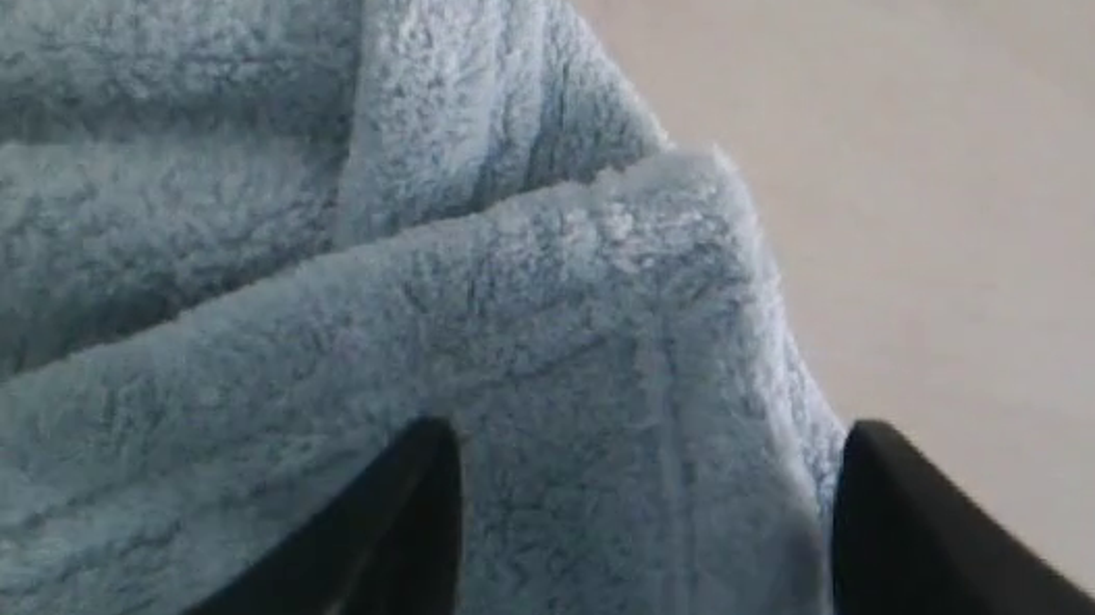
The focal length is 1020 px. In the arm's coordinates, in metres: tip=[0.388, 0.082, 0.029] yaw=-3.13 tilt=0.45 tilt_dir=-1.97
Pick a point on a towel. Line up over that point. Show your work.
Towel: pixel (622, 387)
Going straight down, the gripper lands at: (637, 472)
Gap right in the image ≈ -0.002 m
Gap up in the image ≈ 0.010 m
Image right, in the arm's axes = (cos(yaw), sin(yaw)) = (cos(-3.13), sin(-3.13)) = (-1.000, -0.012)
Image up, in the arm's axes = (-sin(yaw), cos(yaw)) = (0.012, -1.000)
Move = gap right * image right + gap up * image up = -0.002 * (-1.000, -0.012) + 0.010 * (0.012, -1.000) = (0.002, -0.010) m
Target = tip + move = (0.388, 0.082) + (0.002, -0.010) = (0.390, 0.072) m
Distance to move = sqrt(0.002^2 + (-0.010)^2) = 0.010 m
Lined up to begin with (within 0.02 m)? 0.010 < 0.02, so yes
